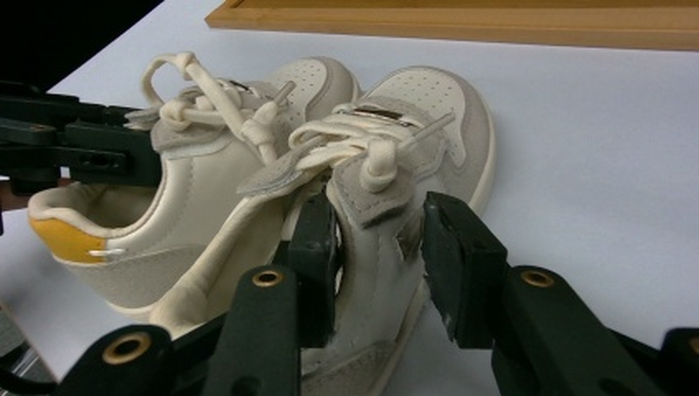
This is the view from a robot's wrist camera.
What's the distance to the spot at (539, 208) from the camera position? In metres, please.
0.146 m
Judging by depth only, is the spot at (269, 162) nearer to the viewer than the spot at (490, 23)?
yep
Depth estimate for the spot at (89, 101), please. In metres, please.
0.342 m
